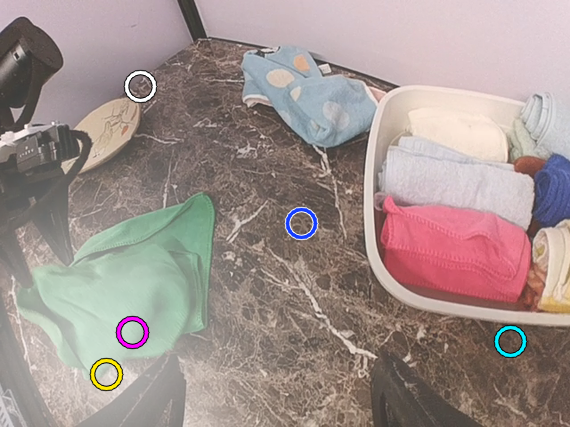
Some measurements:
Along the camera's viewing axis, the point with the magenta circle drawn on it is 0.245 metres out.
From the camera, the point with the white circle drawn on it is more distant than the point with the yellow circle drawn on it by 0.313 metres.
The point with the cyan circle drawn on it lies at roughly 0.234 metres from the camera.
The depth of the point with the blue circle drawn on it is 0.351 metres.
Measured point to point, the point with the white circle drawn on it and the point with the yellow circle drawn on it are 0.580 metres apart.
